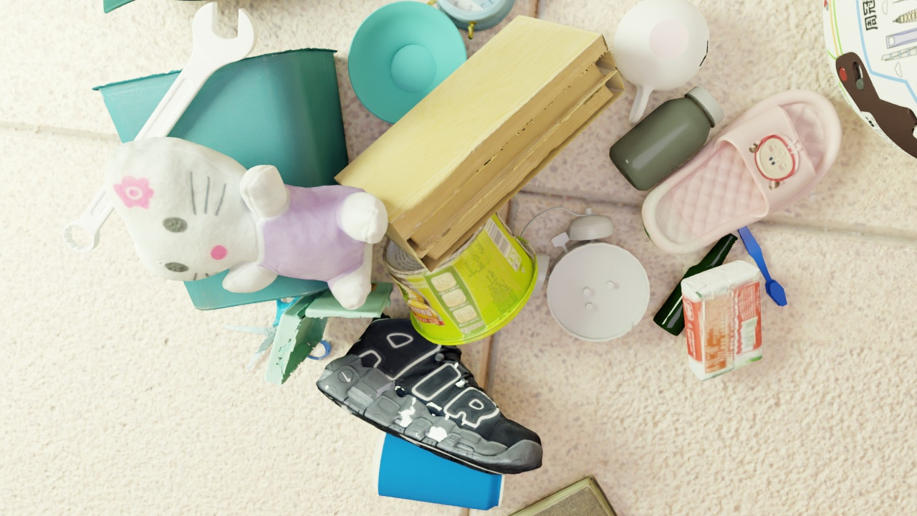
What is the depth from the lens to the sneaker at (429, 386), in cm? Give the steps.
Edges: (347, 351), (542, 463)
True span parallel to the image plane ≈ 24.0 cm
Apparent span = sqrt((542 - 347)^2 + (463 - 351)^2) = 225 px
Focal length ≈ 660 px
Distance = focal length * true span / apparent span = 660 * 24.0 / 225 = 70.4 cm
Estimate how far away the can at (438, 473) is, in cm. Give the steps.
Edges: (377, 464), (503, 482)
True span parallel to the image plane ≈ 14.4 cm
Apparent span = sqrt((503 - 377)^2 + (482 - 464)^2) = 127 px
Distance = focal length * true span / apparent span = 660 * 14.4 / 127 = 74.8 cm
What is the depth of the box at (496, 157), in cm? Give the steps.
Edges: (388, 236), (602, 36)
True span parallel to the image plane ≈ 27.4 cm
Apparent span = sqrt((602 - 388)^2 + (236 - 36)^2) = 293 px
Distance = focal length * true span / apparent span = 660 * 27.4 / 293 = 61.7 cm
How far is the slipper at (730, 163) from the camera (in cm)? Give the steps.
Edges: (652, 240), (834, 107)
True span parallel to the image plane ≈ 22.9 cm
Apparent span = sqrt((834 - 652)^2 + (240 - 107)^2) = 225 px
Distance = focal length * true span / apparent span = 660 * 22.9 / 225 = 67.2 cm
